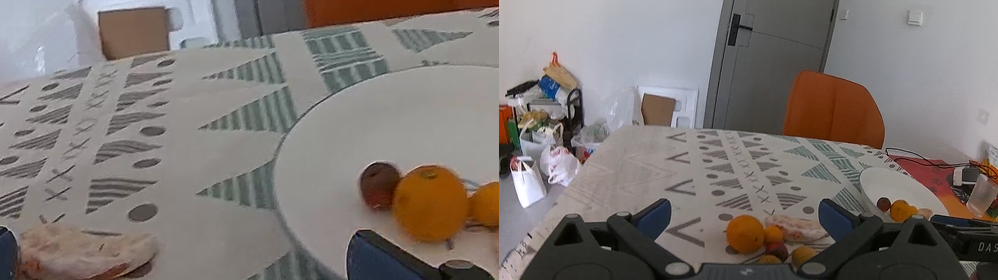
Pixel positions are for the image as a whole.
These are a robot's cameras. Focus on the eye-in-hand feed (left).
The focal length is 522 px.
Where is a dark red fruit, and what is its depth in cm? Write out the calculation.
Pixel: (378, 184)
Endpoints: (369, 209), (385, 162)
Size in the image = √((385 - 369)² + (209 - 162)²) = 50 px
Physical size ≈ 2.6 cm
Depth = focal length × physical size / size in the image = 522 × 2.6 / 50 = 27.1 cm
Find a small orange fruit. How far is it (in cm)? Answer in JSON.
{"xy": [494, 202], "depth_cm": 21.6}
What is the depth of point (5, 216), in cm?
33.5
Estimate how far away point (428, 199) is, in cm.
21.9
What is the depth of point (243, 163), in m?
0.335
